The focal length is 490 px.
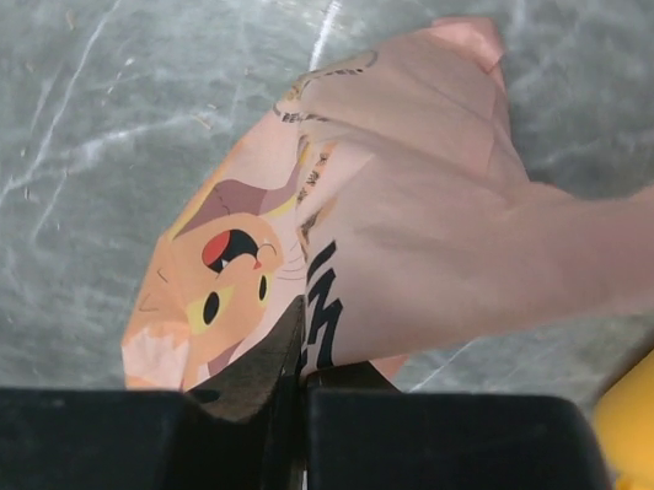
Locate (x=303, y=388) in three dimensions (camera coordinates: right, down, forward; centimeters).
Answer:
(-0.4, 2.4, 8.0)

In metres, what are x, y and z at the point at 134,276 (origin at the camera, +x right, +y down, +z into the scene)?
(-0.128, 0.021, 0.321)

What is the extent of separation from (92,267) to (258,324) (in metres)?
0.20

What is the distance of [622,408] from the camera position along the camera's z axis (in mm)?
270

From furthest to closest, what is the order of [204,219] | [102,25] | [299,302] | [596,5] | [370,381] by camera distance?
[102,25], [596,5], [204,219], [299,302], [370,381]

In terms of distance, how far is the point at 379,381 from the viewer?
3.24 inches

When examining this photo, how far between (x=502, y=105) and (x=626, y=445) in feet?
0.65

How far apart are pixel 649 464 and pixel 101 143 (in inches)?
14.23

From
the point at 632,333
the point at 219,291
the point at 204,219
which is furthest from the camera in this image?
the point at 632,333

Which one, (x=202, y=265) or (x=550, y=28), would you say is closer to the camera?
(x=202, y=265)

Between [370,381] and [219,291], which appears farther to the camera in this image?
[219,291]

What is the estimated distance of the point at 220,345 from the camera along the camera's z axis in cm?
17.8

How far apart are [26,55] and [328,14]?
17.9 cm

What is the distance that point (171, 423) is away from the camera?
0.03 meters

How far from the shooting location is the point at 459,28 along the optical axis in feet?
0.78

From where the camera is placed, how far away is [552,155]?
26.2 centimetres

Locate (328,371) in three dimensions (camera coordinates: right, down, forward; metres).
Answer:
(0.000, 0.023, 0.087)

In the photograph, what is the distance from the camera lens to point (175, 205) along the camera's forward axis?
30.0 cm

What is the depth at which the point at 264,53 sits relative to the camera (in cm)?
26.4

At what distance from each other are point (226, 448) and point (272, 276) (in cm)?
13.1

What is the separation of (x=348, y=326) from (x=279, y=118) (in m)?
0.12

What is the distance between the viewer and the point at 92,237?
0.32m

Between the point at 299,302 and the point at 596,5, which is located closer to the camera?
the point at 299,302
